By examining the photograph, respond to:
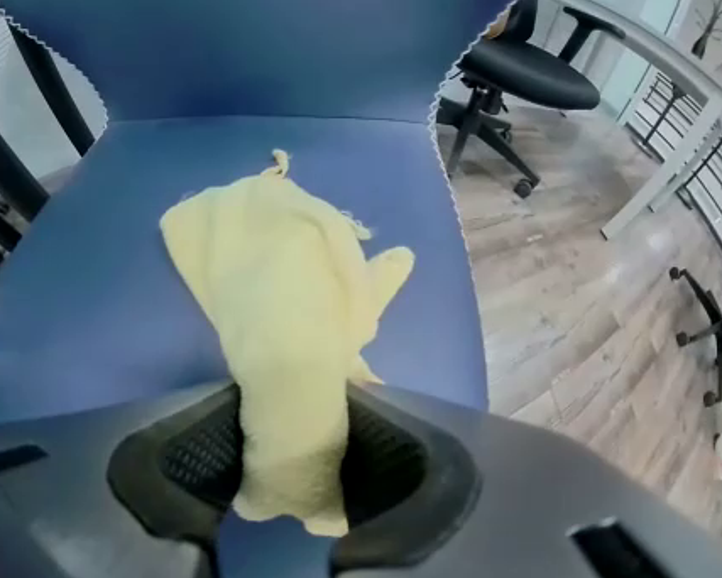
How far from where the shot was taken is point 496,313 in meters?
0.66

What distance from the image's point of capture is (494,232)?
0.77 meters

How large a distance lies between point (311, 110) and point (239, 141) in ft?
0.24

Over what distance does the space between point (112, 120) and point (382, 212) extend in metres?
0.32

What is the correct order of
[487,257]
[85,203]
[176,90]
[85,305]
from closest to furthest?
[85,305] < [85,203] < [176,90] < [487,257]

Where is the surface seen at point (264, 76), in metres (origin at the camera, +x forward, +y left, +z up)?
(0.157, 0.073, 0.177)

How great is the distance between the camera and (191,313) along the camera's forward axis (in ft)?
0.41

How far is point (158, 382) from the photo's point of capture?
0.11m

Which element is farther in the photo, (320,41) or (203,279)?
(320,41)

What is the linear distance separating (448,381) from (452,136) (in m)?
1.08

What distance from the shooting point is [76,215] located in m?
0.12

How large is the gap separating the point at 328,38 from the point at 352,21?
0.02 metres

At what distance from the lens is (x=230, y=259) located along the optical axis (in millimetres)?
105

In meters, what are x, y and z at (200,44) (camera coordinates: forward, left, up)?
(0.120, 0.120, 0.196)

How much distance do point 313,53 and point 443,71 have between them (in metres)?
0.11

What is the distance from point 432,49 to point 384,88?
5.0cm

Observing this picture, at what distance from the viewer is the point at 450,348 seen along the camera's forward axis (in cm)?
14.5

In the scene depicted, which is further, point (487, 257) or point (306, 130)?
point (487, 257)

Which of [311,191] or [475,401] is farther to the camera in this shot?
[311,191]

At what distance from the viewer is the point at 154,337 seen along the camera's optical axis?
0.12m

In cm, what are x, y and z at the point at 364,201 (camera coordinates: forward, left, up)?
(17.4, -0.4, 6.1)

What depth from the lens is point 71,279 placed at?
0.11 m

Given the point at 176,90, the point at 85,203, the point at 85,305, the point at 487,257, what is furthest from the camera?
the point at 487,257
